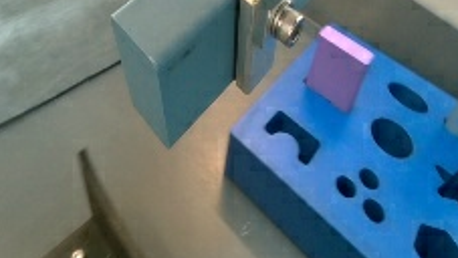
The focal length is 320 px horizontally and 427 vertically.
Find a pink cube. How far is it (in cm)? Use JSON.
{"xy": [339, 69], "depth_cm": 32.3}
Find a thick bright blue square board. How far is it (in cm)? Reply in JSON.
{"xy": [380, 196], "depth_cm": 28.0}
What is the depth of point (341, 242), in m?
0.258
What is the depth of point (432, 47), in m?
0.428
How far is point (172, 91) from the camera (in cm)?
12.3
